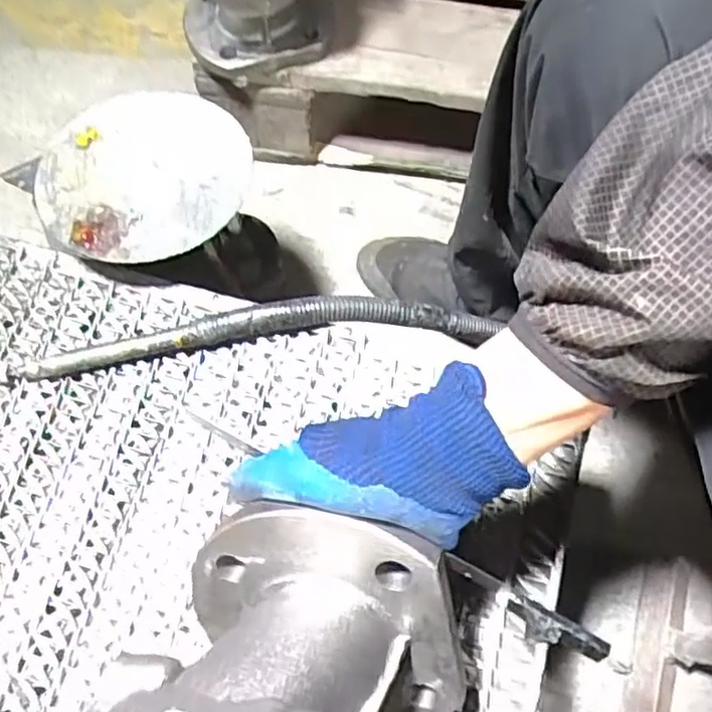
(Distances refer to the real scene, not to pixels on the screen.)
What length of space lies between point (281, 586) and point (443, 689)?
102 millimetres

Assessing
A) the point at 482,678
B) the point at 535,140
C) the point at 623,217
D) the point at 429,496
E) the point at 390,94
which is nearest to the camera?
the point at 623,217

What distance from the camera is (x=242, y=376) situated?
0.50m

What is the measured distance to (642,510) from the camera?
654 mm

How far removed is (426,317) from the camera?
0.52 metres

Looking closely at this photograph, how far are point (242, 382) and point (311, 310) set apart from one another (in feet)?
0.24

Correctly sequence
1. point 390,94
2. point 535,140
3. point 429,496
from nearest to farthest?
point 429,496 < point 535,140 < point 390,94

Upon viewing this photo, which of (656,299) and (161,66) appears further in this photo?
(161,66)

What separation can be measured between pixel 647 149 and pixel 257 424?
0.31m

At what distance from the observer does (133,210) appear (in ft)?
1.65

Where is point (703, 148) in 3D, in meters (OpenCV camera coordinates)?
(0.120, -0.072, 0.232)

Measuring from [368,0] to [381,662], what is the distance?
0.66 meters

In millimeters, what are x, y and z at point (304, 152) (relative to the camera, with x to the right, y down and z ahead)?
(-61, -240, 788)

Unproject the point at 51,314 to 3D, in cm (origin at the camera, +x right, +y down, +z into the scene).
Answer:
(-23.6, -3.2, 52.0)

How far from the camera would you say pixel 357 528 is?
31.6 centimetres

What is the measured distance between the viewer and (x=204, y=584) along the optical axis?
1.188ft

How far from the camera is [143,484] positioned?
1.533ft

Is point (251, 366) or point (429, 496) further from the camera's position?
point (251, 366)

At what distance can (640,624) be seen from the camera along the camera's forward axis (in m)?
0.60

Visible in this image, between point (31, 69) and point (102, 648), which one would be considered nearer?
point (102, 648)

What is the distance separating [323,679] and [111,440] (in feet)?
0.85

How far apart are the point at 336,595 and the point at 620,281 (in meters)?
0.20

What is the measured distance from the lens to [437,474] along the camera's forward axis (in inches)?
11.44
